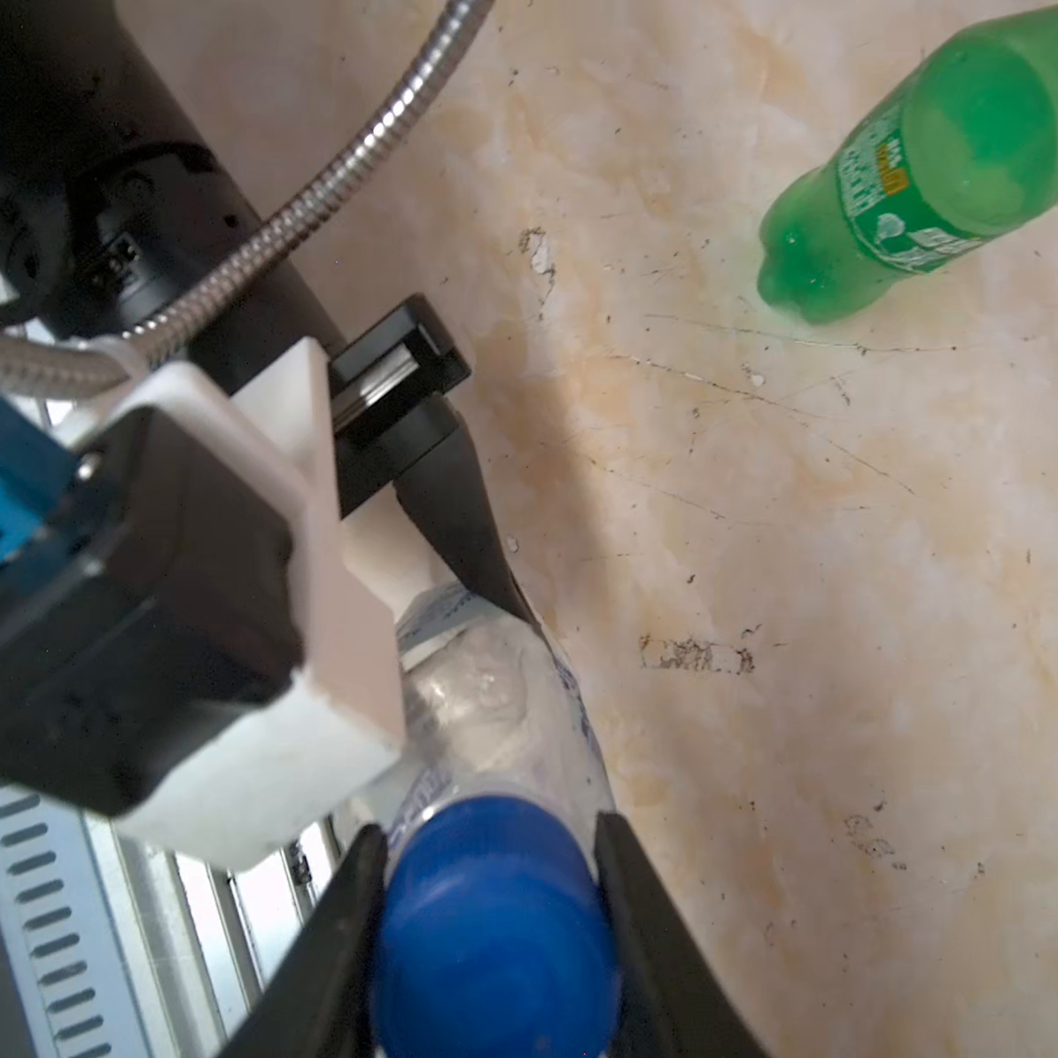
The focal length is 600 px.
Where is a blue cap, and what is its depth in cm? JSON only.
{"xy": [496, 984], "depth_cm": 7.0}
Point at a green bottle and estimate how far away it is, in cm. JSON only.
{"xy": [968, 152], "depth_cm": 18.6}
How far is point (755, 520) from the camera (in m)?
0.29
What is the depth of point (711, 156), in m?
0.29
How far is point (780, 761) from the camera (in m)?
0.29
